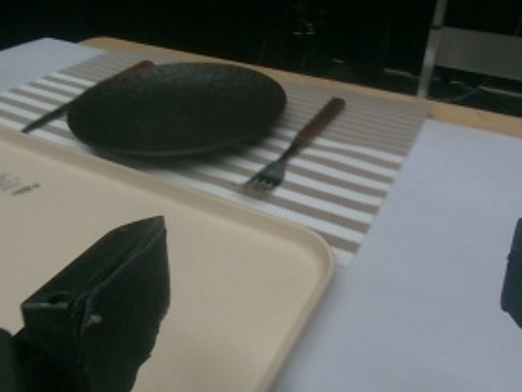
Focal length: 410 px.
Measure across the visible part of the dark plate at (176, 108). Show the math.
Real size ≈ 20.3 cm
Edge pixels: (68, 119), (285, 100)
Apparent size = √((285 - 68)² + (119 - 100)²) = 218 px
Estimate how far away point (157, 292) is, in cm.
8.5
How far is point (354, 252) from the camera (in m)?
0.277
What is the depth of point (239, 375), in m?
0.205
